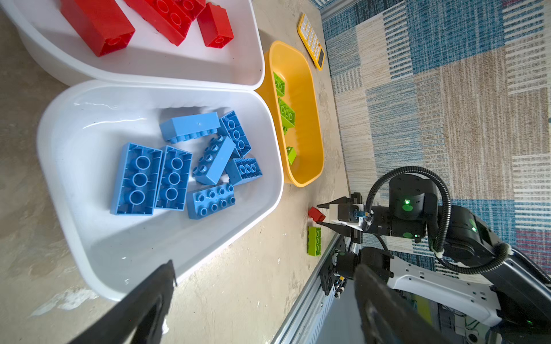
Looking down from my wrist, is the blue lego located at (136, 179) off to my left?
Yes
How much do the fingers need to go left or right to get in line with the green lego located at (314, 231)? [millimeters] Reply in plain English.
To line the gripper up with the green lego located at (314, 231), it needs to move 128mm to the right.
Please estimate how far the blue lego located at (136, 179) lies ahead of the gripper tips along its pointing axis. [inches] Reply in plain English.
The remaining forward travel before the fingers are even with the blue lego located at (136, 179) is 4.2in.
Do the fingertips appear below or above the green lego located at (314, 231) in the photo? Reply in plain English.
In the photo, the fingertips are below the green lego located at (314, 231).
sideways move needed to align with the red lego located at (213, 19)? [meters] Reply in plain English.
To be in line with the red lego located at (213, 19), the fingertips should slide 0.066m to the left.
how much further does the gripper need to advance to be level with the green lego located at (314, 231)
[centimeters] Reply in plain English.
In the gripper's forward direction, the gap from the tips to the green lego located at (314, 231) measures 29.7cm.
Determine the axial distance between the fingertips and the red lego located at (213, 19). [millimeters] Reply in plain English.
Ignoring sideways offset, the red lego located at (213, 19) is ahead of the fingertips along the tool axis by 260mm.
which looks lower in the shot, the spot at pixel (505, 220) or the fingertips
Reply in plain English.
In the shot, the fingertips appear lower than the spot at pixel (505, 220).
